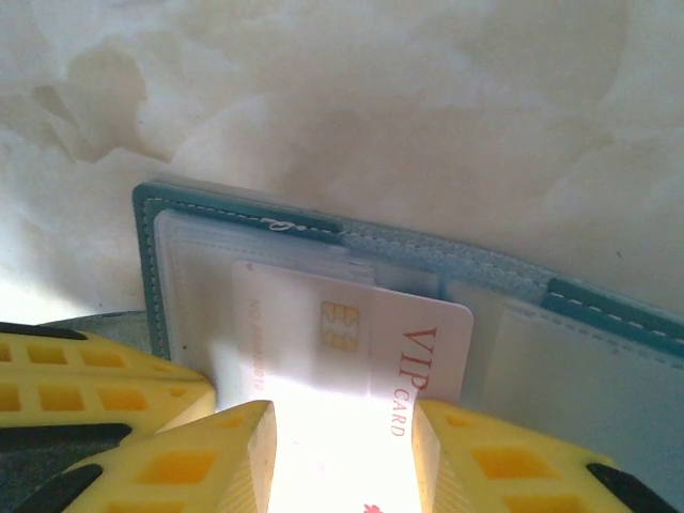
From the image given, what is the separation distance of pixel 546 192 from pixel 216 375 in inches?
3.64

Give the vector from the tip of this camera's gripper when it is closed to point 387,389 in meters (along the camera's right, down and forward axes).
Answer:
(0.009, -0.007, 0.000)

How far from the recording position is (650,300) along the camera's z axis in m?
0.075

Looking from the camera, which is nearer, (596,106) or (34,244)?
(596,106)

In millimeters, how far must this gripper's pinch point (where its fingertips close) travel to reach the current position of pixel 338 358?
13

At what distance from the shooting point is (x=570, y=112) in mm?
69

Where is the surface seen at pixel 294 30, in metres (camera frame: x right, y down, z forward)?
(-0.009, -0.045, 0.081)

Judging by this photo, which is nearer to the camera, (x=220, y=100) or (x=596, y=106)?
(x=596, y=106)

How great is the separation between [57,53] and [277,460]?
120 millimetres

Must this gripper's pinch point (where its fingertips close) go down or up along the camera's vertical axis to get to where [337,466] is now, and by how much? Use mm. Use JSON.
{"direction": "down", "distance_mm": 18}

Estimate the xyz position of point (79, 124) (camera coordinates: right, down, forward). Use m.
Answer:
(-0.070, -0.037, 0.111)

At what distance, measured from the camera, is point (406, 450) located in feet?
0.318

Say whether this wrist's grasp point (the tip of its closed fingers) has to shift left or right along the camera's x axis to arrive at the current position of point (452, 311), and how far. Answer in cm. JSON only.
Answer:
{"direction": "right", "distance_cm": 2.1}

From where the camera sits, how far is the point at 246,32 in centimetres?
8.5

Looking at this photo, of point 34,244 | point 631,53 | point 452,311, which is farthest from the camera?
point 34,244

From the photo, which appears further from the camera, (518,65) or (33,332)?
(33,332)

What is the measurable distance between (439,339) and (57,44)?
4.58 inches

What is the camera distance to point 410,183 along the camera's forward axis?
8.4cm

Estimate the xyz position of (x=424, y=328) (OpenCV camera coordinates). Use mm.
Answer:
(17, 14, 87)

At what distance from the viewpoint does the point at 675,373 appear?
0.076 metres

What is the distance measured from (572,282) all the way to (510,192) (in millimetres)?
21

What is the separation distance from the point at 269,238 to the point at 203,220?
0.063ft

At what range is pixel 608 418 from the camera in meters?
0.082

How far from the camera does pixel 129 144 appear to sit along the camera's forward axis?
0.353 feet

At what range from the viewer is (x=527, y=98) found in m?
0.071

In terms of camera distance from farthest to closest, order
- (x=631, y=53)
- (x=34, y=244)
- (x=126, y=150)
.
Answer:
1. (x=34, y=244)
2. (x=126, y=150)
3. (x=631, y=53)

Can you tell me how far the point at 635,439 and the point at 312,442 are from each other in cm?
7.1
